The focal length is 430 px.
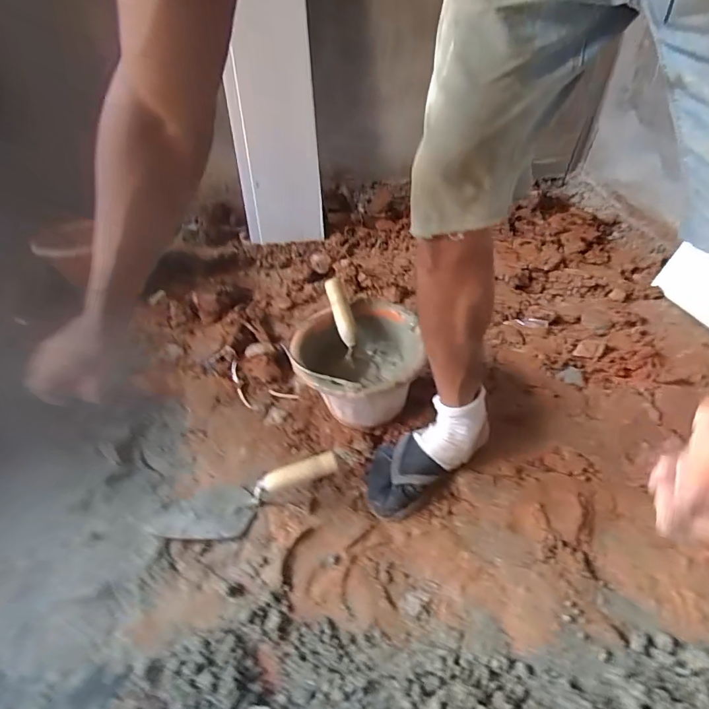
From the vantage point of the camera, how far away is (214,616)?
1.822ft

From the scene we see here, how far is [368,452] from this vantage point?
2.577ft

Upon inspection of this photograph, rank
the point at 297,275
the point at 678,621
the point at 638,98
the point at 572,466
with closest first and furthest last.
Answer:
1. the point at 678,621
2. the point at 572,466
3. the point at 297,275
4. the point at 638,98

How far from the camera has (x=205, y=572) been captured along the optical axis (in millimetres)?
609

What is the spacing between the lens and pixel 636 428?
0.821 m

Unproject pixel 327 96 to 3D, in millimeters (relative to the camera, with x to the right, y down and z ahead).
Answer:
(-76, -716, 1185)

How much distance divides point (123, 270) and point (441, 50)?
1.298 feet

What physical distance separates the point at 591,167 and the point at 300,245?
3.803 feet

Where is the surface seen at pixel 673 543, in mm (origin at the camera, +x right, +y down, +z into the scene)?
(495, 294, 663)

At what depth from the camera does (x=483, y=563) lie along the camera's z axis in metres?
0.641

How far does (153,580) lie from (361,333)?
0.552m

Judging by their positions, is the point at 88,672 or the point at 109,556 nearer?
the point at 88,672

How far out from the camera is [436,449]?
2.268 ft

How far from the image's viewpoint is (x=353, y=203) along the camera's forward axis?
1.568 metres

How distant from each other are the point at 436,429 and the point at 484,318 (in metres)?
0.217

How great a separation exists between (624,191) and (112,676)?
182.3cm

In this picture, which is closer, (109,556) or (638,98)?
(109,556)

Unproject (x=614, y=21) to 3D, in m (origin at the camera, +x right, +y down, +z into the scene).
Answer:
(0.256, -0.327, 0.419)

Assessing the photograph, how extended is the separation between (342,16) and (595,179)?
1.074 m

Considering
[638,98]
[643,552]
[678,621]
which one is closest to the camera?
[678,621]

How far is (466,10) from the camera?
40.6cm

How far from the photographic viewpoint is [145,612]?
0.567 metres

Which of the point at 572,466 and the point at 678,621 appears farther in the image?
the point at 572,466
